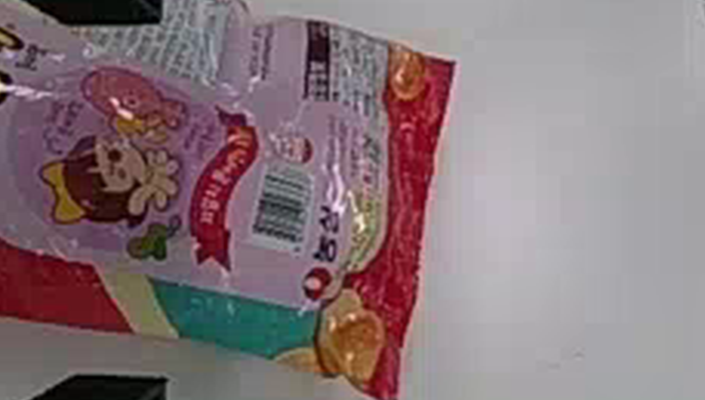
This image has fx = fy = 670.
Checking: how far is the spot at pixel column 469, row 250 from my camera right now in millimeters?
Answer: 340 mm
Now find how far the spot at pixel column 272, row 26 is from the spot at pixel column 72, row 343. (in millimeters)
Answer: 146 mm
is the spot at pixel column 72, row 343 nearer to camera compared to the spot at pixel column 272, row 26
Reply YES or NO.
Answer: YES
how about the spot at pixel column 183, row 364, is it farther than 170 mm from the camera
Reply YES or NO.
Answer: YES
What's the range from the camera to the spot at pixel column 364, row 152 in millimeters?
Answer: 269 mm
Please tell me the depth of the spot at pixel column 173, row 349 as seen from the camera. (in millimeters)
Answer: 257 mm
